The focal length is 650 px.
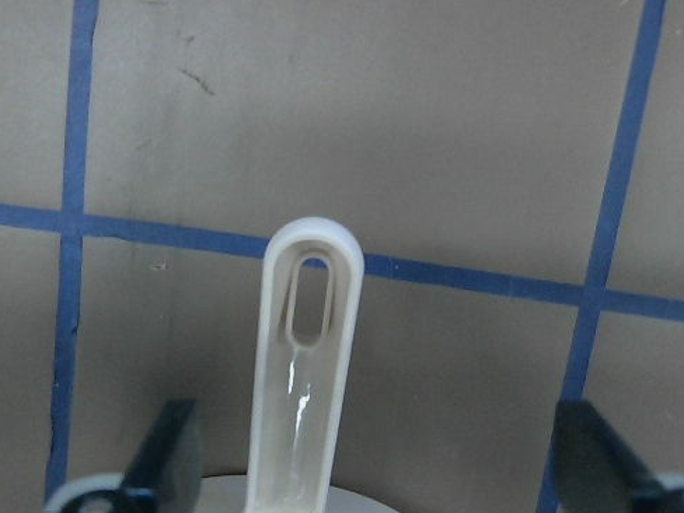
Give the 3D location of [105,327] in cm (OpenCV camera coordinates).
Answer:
(-10.7, 3.2, 29.0)

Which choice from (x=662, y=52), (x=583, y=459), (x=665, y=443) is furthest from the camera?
(x=665, y=443)

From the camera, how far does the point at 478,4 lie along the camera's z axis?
0.886 feet

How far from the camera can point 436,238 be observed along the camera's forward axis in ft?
0.926

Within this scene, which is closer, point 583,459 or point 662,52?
point 583,459

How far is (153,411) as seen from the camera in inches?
11.59

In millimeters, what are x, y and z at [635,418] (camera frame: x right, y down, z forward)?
(131, 72, 291)

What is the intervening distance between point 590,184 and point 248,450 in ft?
0.629

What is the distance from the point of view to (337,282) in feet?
0.935

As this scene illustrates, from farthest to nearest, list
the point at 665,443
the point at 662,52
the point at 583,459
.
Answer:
the point at 665,443, the point at 662,52, the point at 583,459

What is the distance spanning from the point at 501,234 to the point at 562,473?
150 millimetres

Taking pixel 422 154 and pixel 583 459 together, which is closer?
pixel 583 459

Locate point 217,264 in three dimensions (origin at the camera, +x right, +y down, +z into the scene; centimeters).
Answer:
(-5.5, 0.3, 28.5)

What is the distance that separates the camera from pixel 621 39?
0.890 feet

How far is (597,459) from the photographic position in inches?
4.93

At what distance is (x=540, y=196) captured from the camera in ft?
0.917

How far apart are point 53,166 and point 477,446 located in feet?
0.741

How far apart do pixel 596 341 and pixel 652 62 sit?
0.393 feet

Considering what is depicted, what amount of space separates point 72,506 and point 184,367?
0.197 meters

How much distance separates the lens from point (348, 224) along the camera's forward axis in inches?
11.10

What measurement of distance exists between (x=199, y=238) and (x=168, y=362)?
5.8cm

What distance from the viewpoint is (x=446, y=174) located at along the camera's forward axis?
27.9 cm
